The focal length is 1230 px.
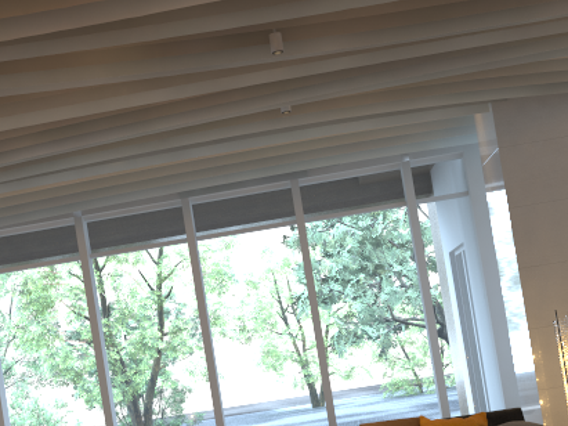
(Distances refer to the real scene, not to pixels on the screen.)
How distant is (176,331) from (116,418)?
1.34 metres

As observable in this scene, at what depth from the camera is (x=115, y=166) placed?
496 inches

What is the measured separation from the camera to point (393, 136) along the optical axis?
47.7 feet

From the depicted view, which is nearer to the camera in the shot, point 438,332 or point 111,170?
point 111,170

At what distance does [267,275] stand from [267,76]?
19.5ft

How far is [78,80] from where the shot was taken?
29.1 ft

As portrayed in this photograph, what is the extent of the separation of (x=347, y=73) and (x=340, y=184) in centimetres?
512

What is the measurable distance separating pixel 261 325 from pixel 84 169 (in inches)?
148

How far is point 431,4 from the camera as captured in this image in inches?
356

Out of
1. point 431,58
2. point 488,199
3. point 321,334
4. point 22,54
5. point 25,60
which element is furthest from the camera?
point 321,334

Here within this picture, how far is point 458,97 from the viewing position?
1210cm

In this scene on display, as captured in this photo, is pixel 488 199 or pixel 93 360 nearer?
pixel 488 199

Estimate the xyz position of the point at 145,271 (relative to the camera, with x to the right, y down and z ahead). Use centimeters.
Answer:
(-176, 74, 1549)

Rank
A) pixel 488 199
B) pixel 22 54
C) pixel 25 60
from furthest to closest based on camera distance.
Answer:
pixel 488 199 → pixel 25 60 → pixel 22 54

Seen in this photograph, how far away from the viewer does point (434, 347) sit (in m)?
15.1

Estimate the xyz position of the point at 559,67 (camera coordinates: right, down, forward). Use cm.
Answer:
(263, -138, 1223)

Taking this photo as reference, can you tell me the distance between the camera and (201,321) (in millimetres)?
15178

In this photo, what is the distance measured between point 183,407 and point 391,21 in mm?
7544

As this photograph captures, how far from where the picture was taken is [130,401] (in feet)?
50.2

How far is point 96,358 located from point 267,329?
7.17 feet

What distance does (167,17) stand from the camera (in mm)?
7978

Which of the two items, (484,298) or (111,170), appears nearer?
(111,170)

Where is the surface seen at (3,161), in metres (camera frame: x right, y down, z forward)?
(-2.57, -0.48, 11.15)
